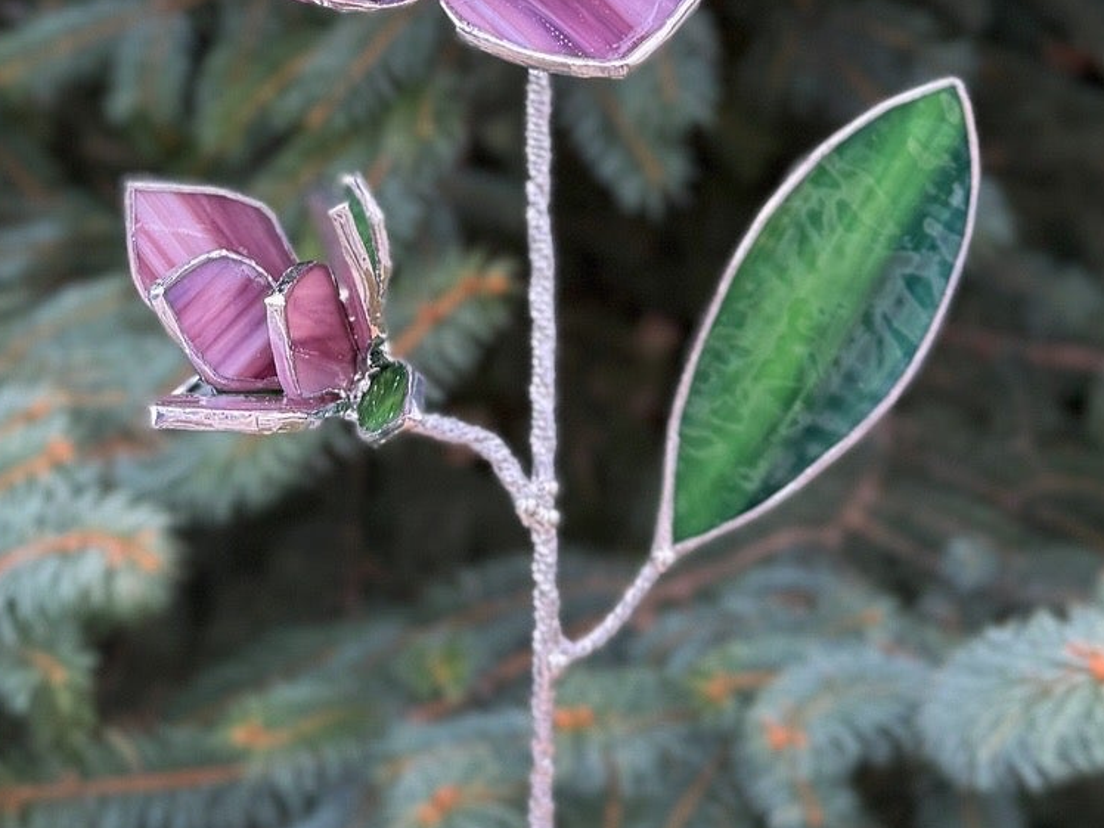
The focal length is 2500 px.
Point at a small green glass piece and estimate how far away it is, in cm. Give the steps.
Location: (824, 310)
Endpoints: (675, 545), (961, 87)
Size in pixels = √((961 − 675)² + (545 − 87)²) = 540 px
Real size ≈ 10.3 cm
Depth = focal length × real size / size in pixels = 2500 × 10.3 / 540 = 47.7 cm
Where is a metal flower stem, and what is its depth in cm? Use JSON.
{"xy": [539, 582], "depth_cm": 47.8}
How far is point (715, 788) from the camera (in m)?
0.599
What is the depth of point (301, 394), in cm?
42.7
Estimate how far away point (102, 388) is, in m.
0.645
